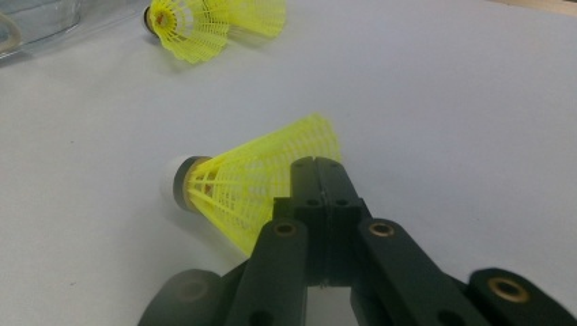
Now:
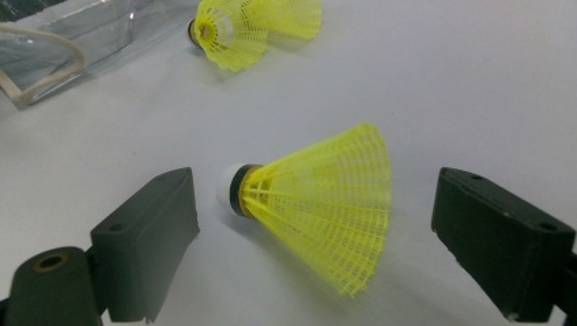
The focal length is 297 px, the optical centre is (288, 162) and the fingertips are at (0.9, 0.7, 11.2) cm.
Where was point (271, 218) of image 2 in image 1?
[215, 209]
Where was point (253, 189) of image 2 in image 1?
[199, 180]
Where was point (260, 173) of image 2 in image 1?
[207, 164]
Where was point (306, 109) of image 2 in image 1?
[263, 105]
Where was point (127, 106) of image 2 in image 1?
[68, 91]
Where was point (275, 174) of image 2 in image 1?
[222, 164]
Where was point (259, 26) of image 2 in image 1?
[220, 19]
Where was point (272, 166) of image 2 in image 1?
[220, 157]
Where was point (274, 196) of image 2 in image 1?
[218, 186]
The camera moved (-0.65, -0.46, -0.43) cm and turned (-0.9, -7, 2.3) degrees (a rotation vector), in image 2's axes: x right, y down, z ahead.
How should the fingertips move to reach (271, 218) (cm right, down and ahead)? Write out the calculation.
Match in image 1: (215, 209)
Lens distortion: small
With the camera's turn undone = (215, 209) rotated by (0.9, 7, -2.3) degrees = (254, 205)
Shift in x = 254 − 271 = -17 px
Pixels from centre = 254 − 288 = -34 px
Depth = (focal length × move right − pixels from centre × move ahead) ÷ shift = (297 × (-0.65) − (-34) × (-0.43)) ÷ (-17) = (-193.05 − 14.62) ÷ (-17) = -207.67 ÷ (-17) = 12.2 cm
Right of the camera = (x − centre x) × depth ÷ focal length = (271 − 288) × 12.2 ÷ 297 = -0.7 cm
Down from the camera = (y − centre y) × depth ÷ focal length = (218 − 162) × 12.2 ÷ 297 = 2.3 cm
Offset = (right, down, depth) − fingertips = (-0.7, 2.3, 12.2) − (0.9, 0.7, 11.2) = (-1.6, 1.6, 1.0) cm
Between the fingers? no
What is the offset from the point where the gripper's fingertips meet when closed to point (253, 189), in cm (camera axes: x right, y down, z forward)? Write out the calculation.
Match in image 1: (199, 180)
Lens distortion: small
With the camera's turn undone = (199, 180) rotated by (0.9, 7, -2.3) degrees = (238, 178)
Shift in x = 238 − 253 = -15 px
Pixels from centre = 238 − 288 = -50 px
Depth = (focal length × move right − pixels from centre × move ahead) ÷ shift = (297 × (-0.65) − (-50) × (-0.43)) ÷ (-15) = (-193.05 − 21.5) ÷ (-15) = -214.55 ÷ (-15) = 14.3 cm
Right of the camera = (x − centre x) × depth ÷ focal length = (253 − 288) × 14.3 ÷ 297 = -1.7 cm
Down from the camera = (y − centre y) × depth ÷ focal length = (189 − 162) × 14.3 ÷ 297 = 1.3 cm
Offset = (right, down, depth) − fingertips = (-1.7, 1.3, 14.3) − (0.9, 0.7, 11.2) = (-2.6, 0.6, 3.1) cm
Between the fingers? no
